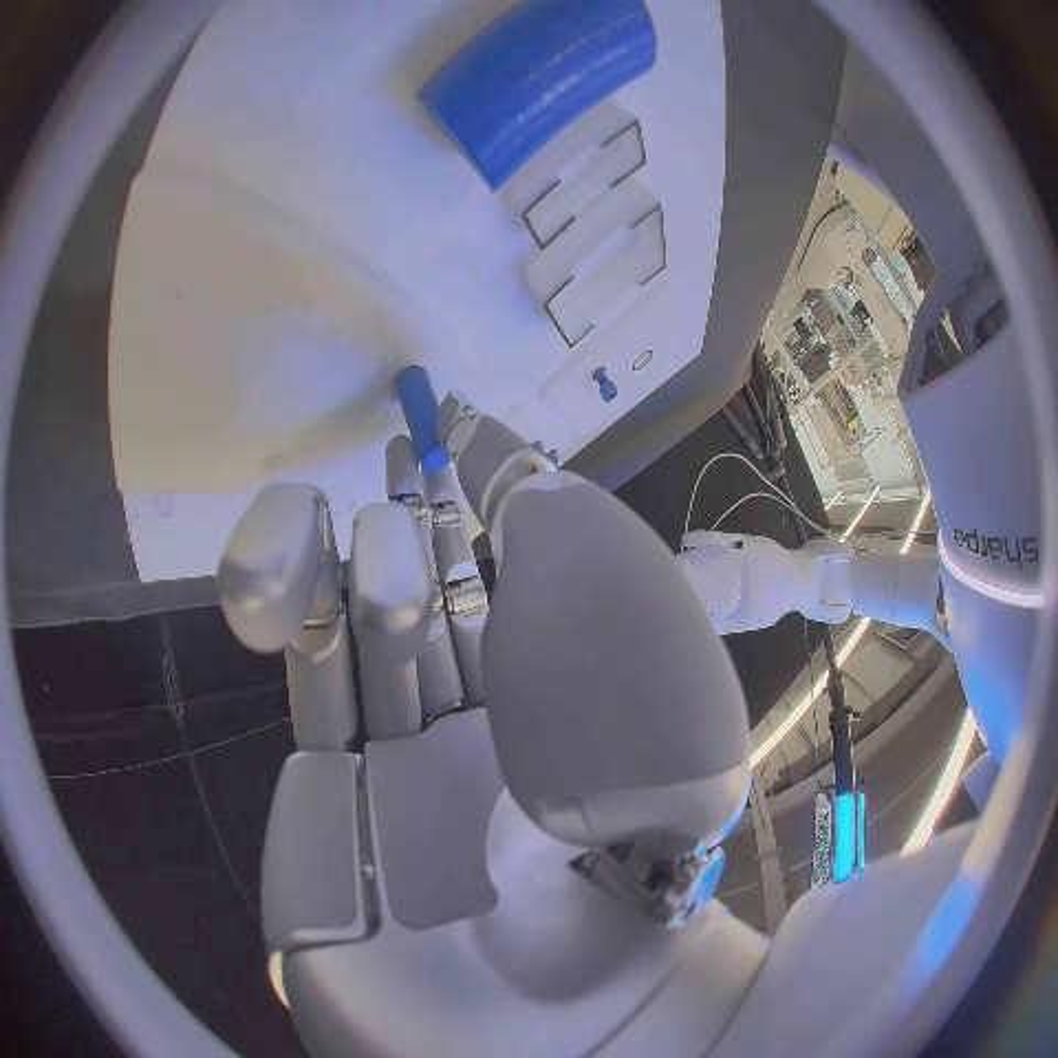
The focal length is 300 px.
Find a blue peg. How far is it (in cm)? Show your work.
Position in the image: (422, 417)
Endpoints: (408, 369), (439, 470)
Apparent size = sqrt((439 - 408)**2 + (470 - 369)**2) = 106 px
Actual size ~ 4.3 cm
Depth = focal length * actual size / apparent size = 300 * 4.3 / 106 = 12.2 cm
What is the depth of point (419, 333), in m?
0.124
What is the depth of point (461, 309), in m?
0.124
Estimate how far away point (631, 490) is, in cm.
74.0
